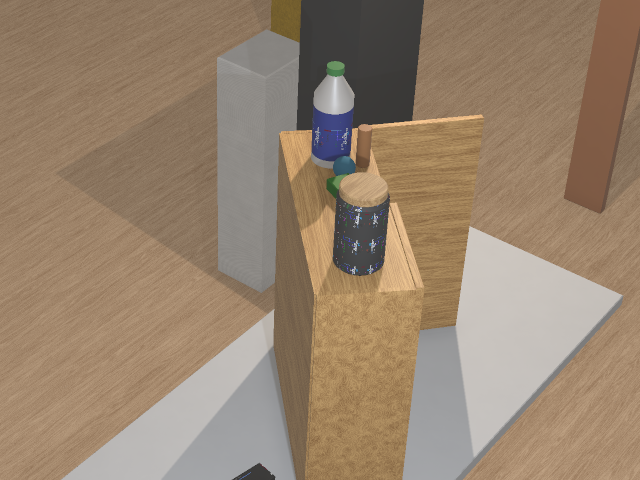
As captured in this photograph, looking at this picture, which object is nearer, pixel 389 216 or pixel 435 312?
pixel 389 216

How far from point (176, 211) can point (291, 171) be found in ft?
7.454

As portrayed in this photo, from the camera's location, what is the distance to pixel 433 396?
2618 mm

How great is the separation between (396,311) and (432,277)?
2.022ft

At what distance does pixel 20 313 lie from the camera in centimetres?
408.0

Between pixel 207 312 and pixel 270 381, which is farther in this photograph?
pixel 207 312

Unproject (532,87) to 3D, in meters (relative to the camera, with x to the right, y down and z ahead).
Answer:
(0.854, -0.613, 5.309)

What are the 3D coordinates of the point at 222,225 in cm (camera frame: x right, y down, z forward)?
(-30.7, -4.6, 416.0)

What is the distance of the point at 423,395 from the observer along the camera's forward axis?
261.9 centimetres

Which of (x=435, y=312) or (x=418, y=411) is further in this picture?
(x=435, y=312)

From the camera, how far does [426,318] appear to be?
2.755 metres

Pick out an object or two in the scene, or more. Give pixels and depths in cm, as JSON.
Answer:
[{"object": "jar", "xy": [361, 224], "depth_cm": 201.7}, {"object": "ball", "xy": [344, 166], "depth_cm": 227.0}]

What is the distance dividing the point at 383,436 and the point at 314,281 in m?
0.347

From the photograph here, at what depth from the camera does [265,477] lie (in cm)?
238.4

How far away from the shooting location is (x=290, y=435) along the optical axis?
2486 millimetres

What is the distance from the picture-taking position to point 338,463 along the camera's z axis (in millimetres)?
2277

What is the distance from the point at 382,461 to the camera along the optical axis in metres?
2.290

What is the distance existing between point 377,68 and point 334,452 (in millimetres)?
1477
